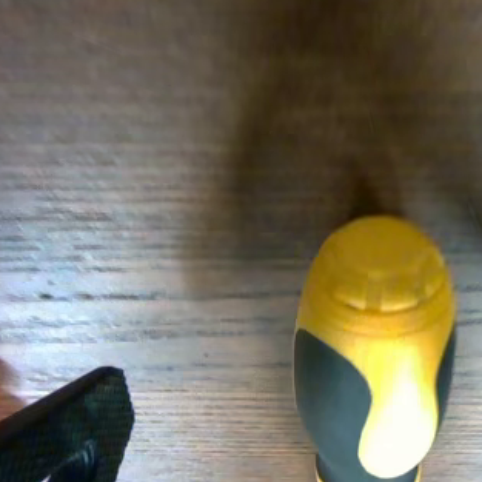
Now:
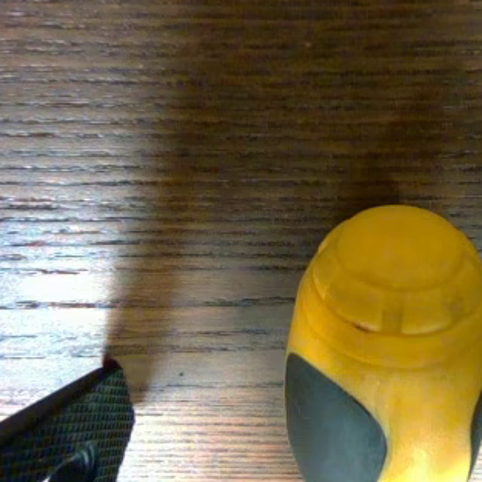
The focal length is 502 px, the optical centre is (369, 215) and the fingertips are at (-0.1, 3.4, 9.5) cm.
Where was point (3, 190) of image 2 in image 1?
[73, 205]
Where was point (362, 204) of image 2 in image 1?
[352, 215]
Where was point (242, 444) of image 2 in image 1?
[255, 416]
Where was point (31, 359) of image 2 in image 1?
[84, 343]
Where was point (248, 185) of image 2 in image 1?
[264, 201]
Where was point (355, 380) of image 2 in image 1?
[347, 346]
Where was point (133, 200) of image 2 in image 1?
[174, 214]
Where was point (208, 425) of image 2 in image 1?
[227, 400]
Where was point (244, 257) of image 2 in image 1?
[260, 258]
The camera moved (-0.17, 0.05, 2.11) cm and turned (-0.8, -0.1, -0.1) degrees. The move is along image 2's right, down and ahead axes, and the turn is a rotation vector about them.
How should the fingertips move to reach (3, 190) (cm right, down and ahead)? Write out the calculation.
In image 1: (73, 205)
Lens distortion: small
Corrected for the turn = (73, 205) rotated by (0.8, 0.1, 0.1) degrees = (74, 197)
Shift in x = 74 - 3 = 71 px
Pixels from centre = 74 - 369 = -295 px
Depth = (focal length * move right - pixels from centre * move ahead) / shift = (502 * (-0.17) - (-295) * 2.11) / 71 = (-85.34 - (-622.45)) / 71 = 537.11 / 71 = 7.6 cm
Right of the camera = (x - centre x) * depth / focal length = (3 - 369) * 7.6 / 502 = -5.5 cm
Down from the camera = (y - centre y) * depth / focal length = (190 - 215) * 7.6 / 502 = -0.4 cm
From the fingertips = (right, down, depth) - fingertips = (-5.5, -0.4, 7.6) - (-0.1, 3.4, 9.5) = (-5.4, -3.8, -1.9) cm
If I closed now, would that point be between the fingertips? no
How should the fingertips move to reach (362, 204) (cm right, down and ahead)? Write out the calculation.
In image 1: (352, 215)
Lens distortion: small
Corrected for the turn = (352, 215) rotated by (0.8, 0.1, 0.1) degrees = (353, 208)
Shift in x = 353 - 362 = -9 px, too small to triangulate
Depth by eye ≈ 7.8 cm
Right of the camera = (x - centre x) * depth / focal length = (362 - 369) * 7.8 / 502 = -0.1 cm
Down from the camera = (y - centre y) * depth / focal length = (204 - 215) * 7.8 / 502 = -0.2 cm
From the fingertips = (right, down, depth) - fingertips = (-0.1, -0.2, 7.8) - (-0.1, 3.4, 9.5) = (0.0, -3.6, -1.7) cm
If I closed now, would that point be between the fingertips? no
